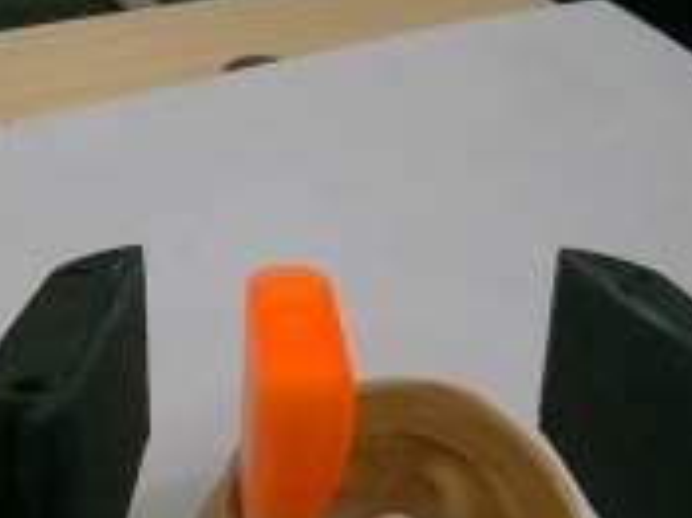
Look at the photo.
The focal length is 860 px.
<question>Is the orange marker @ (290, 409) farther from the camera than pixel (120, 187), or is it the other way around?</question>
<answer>pixel (120, 187)</answer>
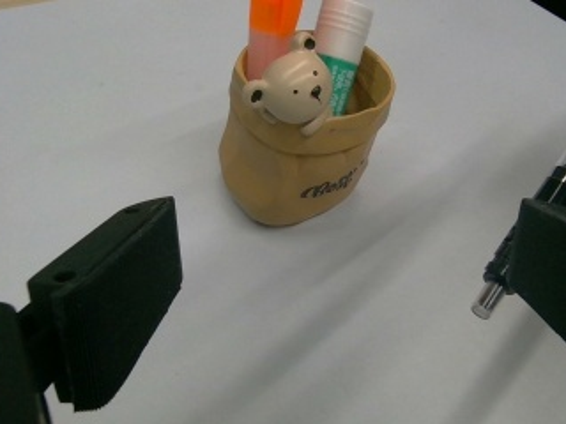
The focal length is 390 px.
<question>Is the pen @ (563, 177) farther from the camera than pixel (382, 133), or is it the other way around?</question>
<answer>pixel (382, 133)</answer>
